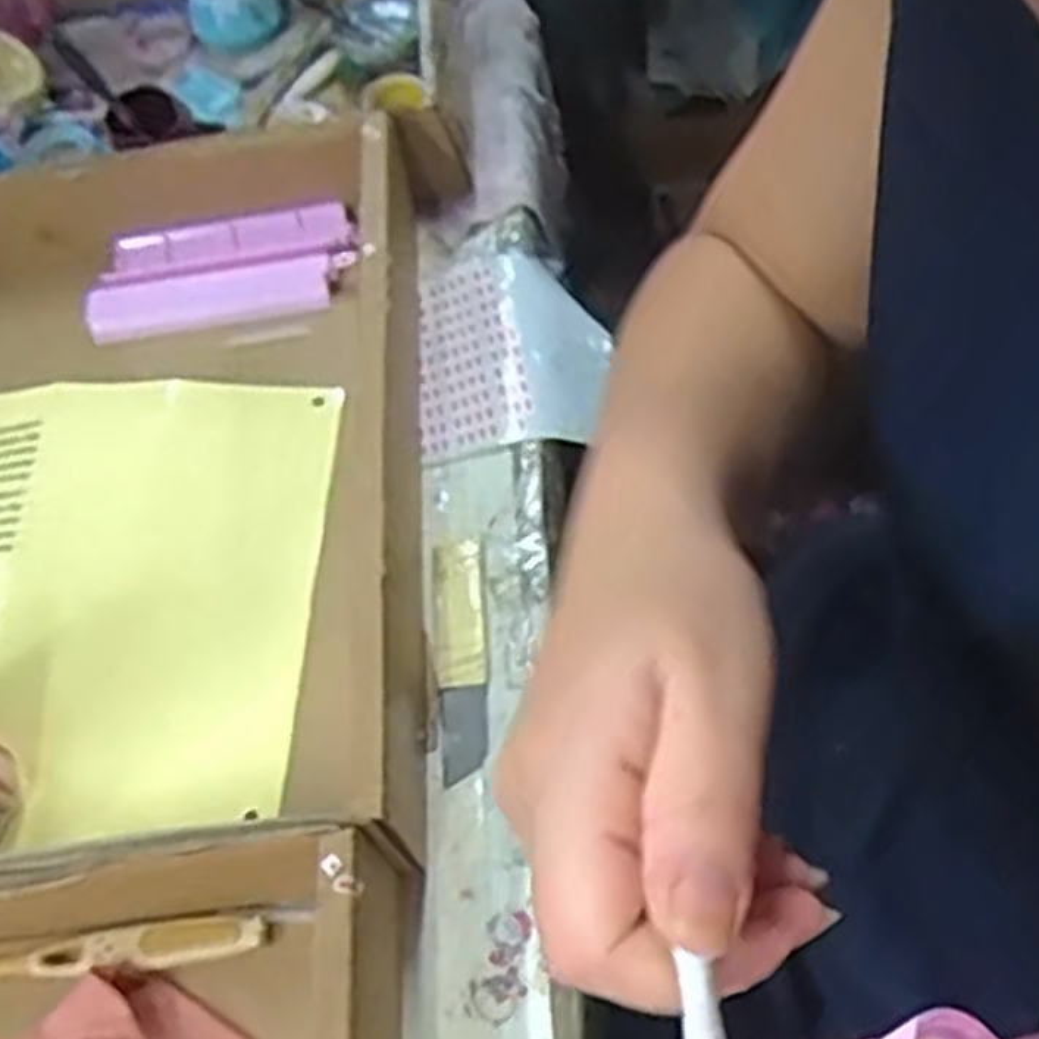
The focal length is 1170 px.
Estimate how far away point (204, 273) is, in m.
0.542
